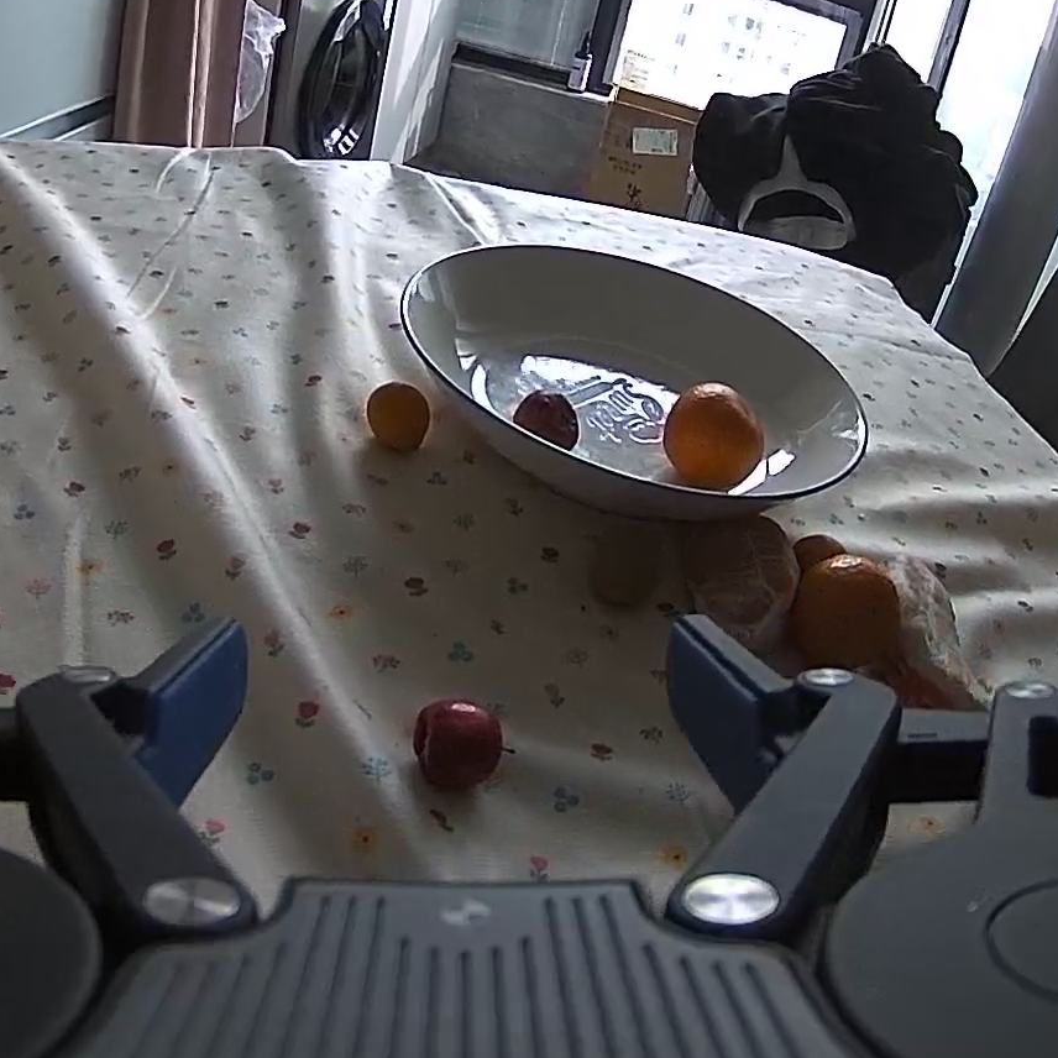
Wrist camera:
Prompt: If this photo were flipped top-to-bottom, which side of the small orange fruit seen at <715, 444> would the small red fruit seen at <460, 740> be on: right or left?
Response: left

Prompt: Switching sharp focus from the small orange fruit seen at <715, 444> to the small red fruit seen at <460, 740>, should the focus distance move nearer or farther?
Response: nearer

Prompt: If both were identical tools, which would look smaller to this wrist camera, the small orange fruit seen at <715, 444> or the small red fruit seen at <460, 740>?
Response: the small orange fruit

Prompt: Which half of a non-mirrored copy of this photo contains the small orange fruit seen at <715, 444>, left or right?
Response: right

